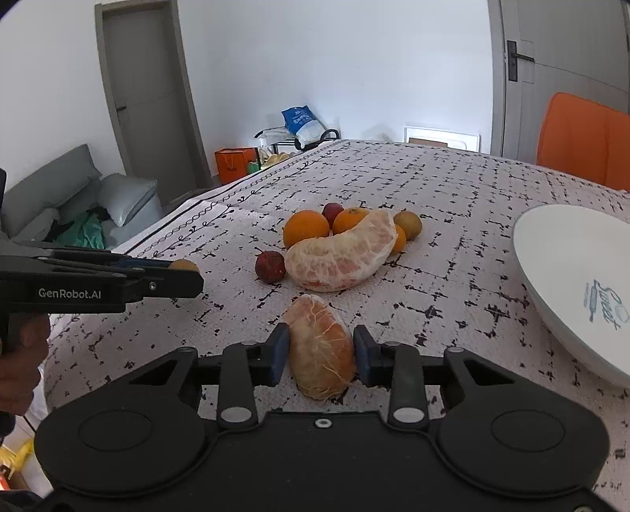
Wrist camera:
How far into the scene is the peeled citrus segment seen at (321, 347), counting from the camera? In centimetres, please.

Maybe 12.0 centimetres.

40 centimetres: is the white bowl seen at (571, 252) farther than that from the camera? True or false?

false

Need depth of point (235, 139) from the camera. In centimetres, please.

242.0 centimetres.

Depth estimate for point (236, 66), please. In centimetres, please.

Maybe 194.5 centimetres.

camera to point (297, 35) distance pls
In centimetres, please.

Roughly 158.0 centimetres from the viewpoint.

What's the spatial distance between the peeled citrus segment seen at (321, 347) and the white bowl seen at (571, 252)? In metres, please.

Roughly 0.231 metres.

